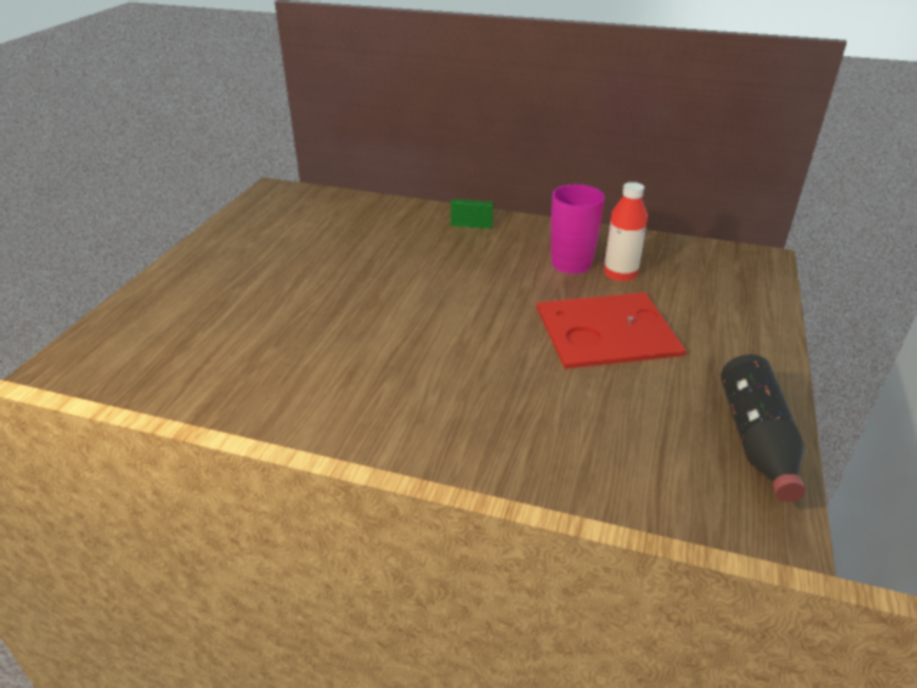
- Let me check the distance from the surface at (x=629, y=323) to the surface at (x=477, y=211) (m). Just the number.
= 0.39
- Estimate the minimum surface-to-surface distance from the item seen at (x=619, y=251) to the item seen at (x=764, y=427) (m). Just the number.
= 0.29
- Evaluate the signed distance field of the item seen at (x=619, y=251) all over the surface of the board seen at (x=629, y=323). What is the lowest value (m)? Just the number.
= 0.05
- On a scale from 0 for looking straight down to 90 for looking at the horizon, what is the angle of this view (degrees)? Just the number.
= 53
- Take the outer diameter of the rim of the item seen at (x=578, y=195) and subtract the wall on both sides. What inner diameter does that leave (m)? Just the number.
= 0.08
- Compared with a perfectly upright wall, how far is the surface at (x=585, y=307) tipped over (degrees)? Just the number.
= 90
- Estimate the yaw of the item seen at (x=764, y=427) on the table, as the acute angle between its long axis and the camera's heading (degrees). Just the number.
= 5
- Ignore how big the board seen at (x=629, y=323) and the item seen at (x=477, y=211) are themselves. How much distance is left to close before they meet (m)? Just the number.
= 0.27
